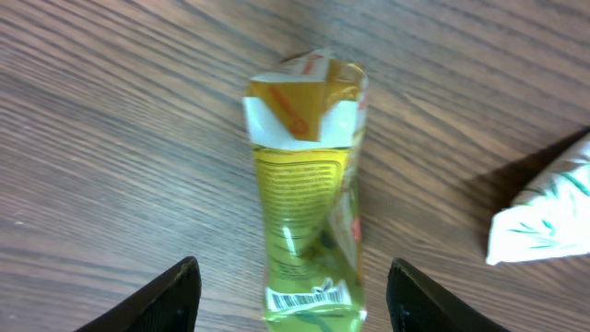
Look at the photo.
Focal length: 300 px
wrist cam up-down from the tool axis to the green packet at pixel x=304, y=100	up: 50 millimeters
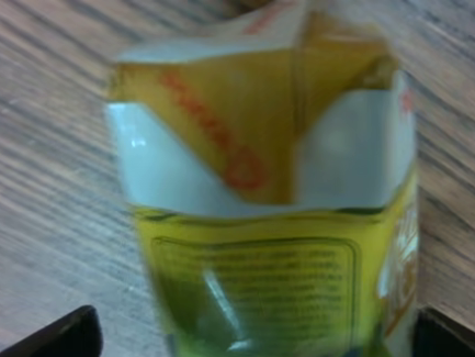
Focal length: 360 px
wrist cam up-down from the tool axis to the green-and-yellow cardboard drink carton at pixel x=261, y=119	up: 57 millimeters
